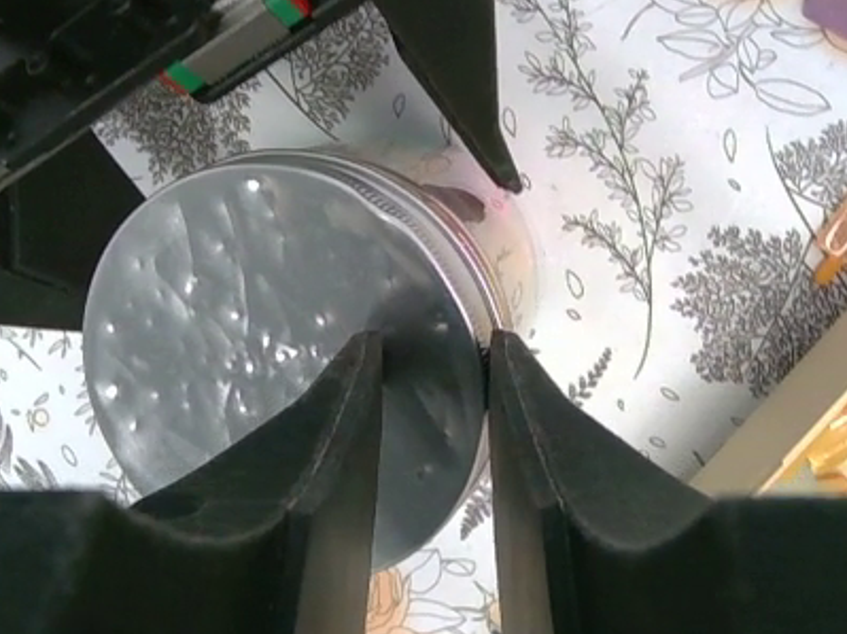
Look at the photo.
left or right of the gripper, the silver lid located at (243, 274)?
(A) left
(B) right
A
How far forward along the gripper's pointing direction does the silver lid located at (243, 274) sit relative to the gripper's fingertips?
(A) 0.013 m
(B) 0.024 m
A
